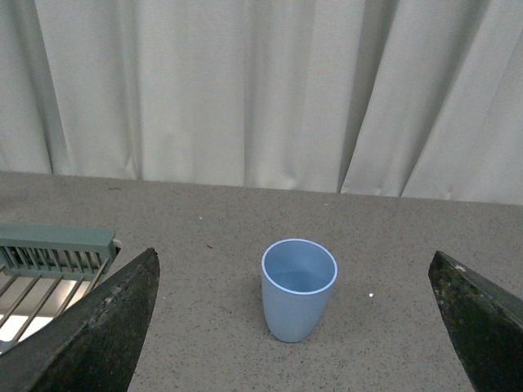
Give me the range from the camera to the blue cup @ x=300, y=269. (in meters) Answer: 0.392 m.
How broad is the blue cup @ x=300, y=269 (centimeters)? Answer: 7.0 cm.
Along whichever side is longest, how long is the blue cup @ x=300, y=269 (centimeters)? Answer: 11.5 cm.
